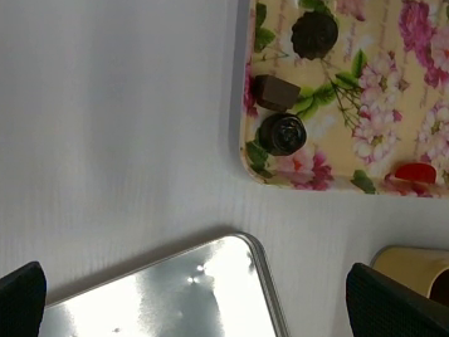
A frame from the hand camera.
After spinning the image a half circle, would the red sweet lie left or right of centre?
=> left
If the gripper visits the red sweet and then comes home, is the homeward part of the trip rightward as seen from the wrist camera?
=> no
